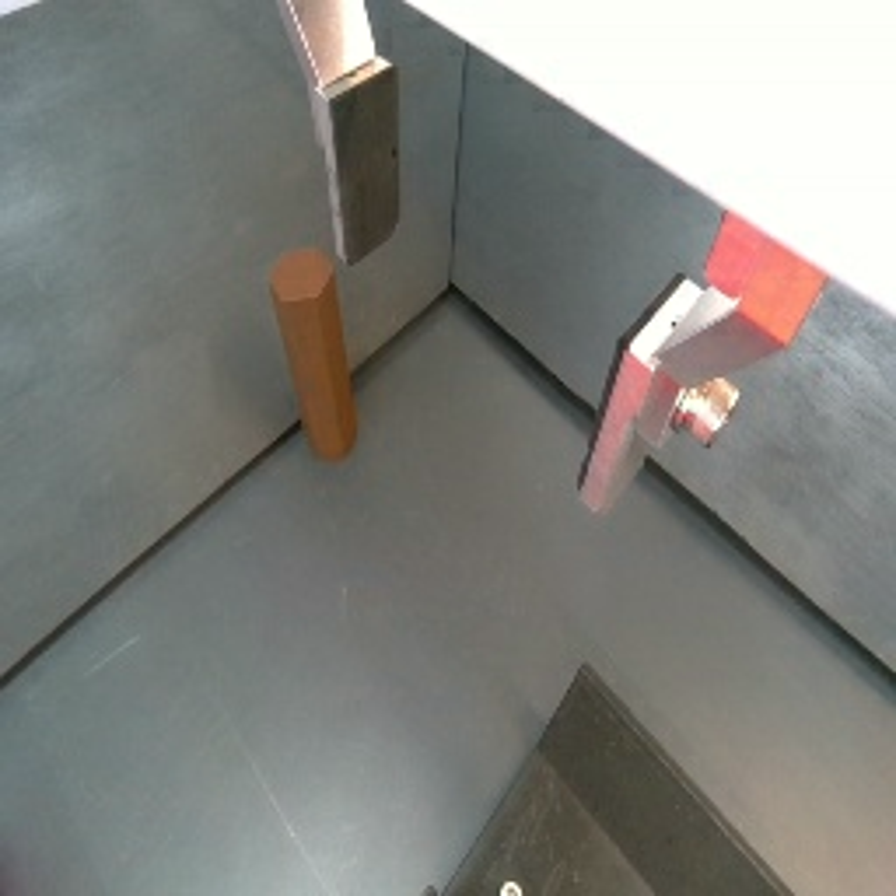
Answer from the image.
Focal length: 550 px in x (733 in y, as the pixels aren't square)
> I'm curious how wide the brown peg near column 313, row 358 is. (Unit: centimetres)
roughly 3.0 cm
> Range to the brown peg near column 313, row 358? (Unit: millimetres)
roughly 291 mm
